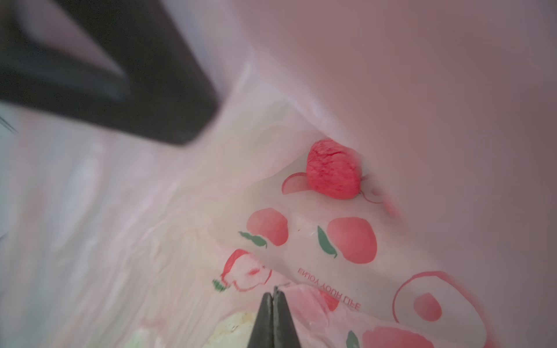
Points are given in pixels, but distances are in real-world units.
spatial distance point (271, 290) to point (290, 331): 13.7 cm
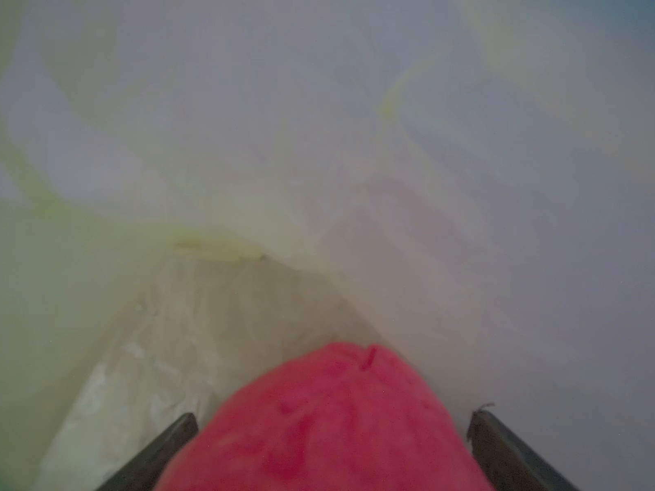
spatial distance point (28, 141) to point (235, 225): 10.7 cm
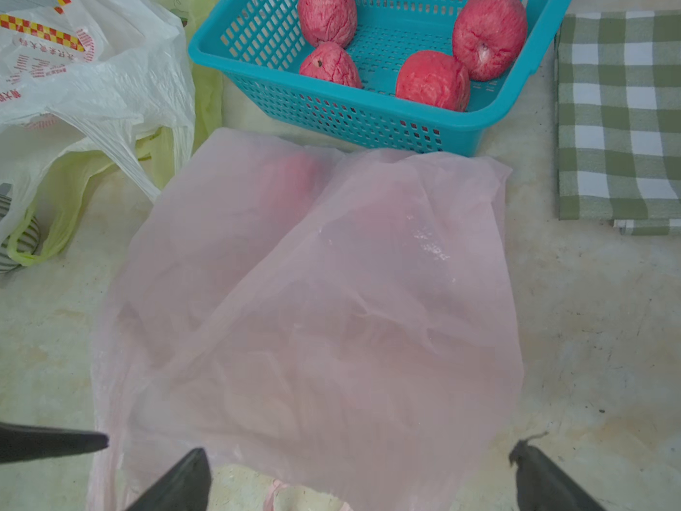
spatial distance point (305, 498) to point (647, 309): 30.3 cm
